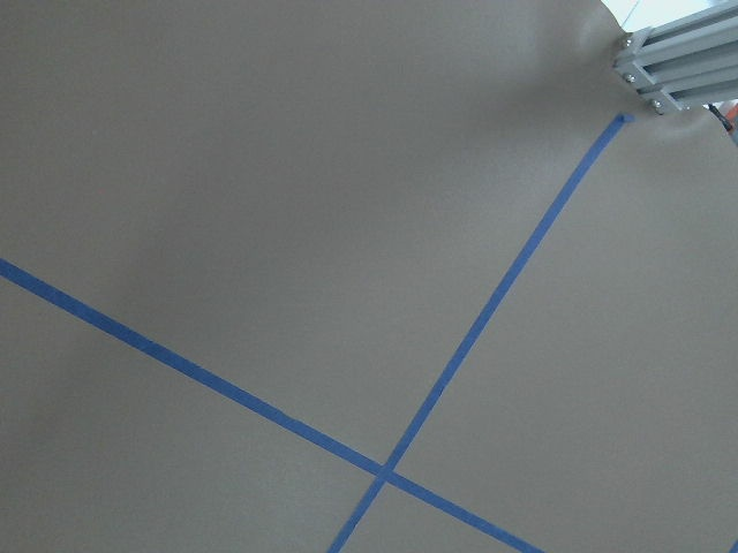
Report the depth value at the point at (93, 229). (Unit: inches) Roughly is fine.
14
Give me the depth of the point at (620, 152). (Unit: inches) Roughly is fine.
17
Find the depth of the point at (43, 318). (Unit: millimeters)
352
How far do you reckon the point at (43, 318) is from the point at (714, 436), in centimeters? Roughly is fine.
59
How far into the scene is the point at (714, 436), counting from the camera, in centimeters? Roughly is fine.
52
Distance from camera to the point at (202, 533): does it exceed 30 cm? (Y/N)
Y
